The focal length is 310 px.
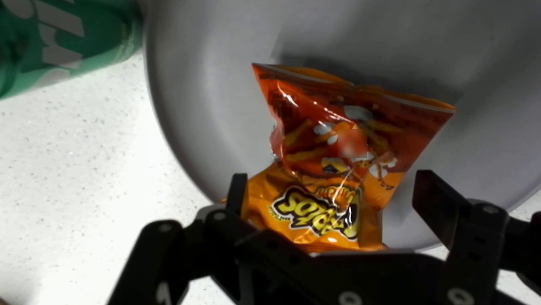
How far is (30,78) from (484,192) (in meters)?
0.26

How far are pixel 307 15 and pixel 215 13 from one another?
5.5 centimetres

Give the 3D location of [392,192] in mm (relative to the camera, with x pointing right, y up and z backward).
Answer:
(72, -24, -187)

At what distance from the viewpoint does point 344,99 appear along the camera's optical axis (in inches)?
6.61

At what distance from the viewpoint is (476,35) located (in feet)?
0.57

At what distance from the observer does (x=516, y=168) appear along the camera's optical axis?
0.664 ft

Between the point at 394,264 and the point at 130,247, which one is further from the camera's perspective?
the point at 130,247

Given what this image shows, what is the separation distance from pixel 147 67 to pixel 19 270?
0.27 meters

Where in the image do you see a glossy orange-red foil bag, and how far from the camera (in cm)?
(334, 169), 17.4 cm

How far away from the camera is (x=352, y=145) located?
16.8cm

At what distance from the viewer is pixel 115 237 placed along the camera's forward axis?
10.77 inches

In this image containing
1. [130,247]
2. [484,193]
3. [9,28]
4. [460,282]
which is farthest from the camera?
[130,247]

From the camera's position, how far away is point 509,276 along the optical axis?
0.808 ft

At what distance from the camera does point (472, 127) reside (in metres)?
0.20

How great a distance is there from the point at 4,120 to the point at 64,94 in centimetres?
5.9

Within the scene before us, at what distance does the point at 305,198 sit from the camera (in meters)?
0.18

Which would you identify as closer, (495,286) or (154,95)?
(495,286)

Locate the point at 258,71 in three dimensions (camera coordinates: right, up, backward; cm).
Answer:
(-0.8, 4.6, -17.6)
